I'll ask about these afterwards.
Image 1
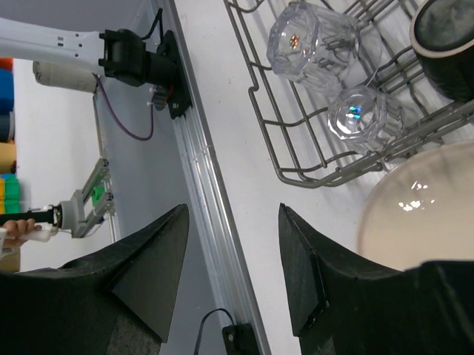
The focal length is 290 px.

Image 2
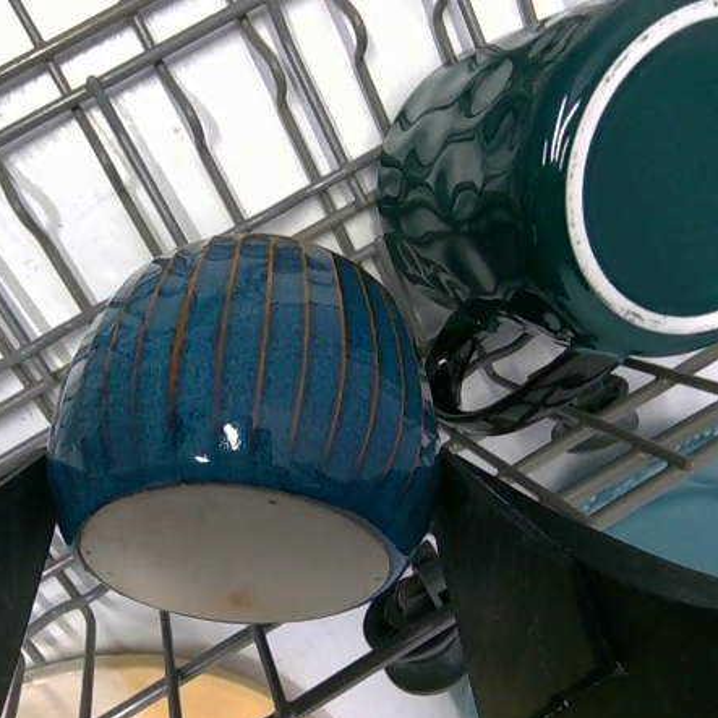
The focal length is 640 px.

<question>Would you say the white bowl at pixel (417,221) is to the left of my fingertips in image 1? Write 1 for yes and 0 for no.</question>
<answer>0</answer>
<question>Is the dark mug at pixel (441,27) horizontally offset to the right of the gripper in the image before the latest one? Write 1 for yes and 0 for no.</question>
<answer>1</answer>
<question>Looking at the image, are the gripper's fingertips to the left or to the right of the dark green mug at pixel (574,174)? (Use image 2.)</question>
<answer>Left.</answer>
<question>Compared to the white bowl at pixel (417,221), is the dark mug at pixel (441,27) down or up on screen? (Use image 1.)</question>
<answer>Up.</answer>
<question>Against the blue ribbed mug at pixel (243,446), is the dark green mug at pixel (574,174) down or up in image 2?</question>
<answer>Up.</answer>
